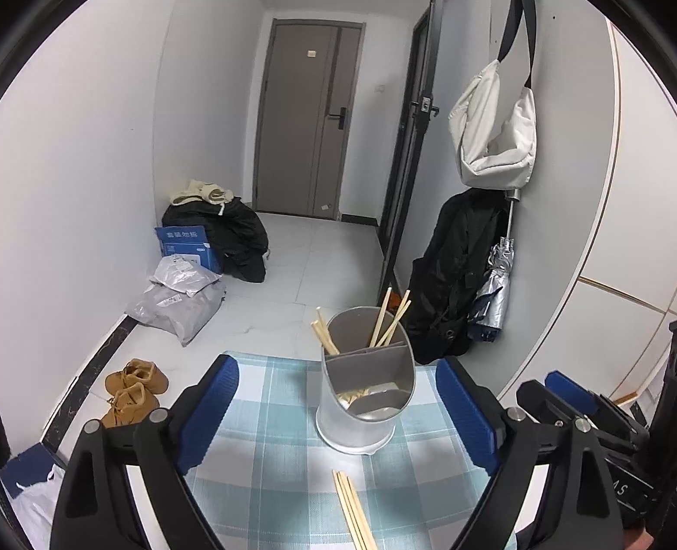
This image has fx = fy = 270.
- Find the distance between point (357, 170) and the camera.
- 2.34 m
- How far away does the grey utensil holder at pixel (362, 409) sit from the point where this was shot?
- 0.27 m
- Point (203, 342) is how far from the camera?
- 0.98 m
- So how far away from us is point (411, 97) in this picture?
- 1.72 m
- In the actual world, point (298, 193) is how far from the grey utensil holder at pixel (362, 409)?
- 2.44 m
